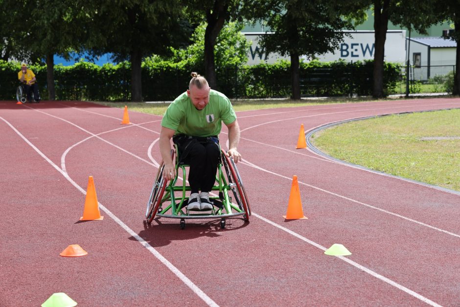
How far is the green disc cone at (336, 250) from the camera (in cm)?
921.4
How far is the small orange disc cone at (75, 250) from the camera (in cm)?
925.3
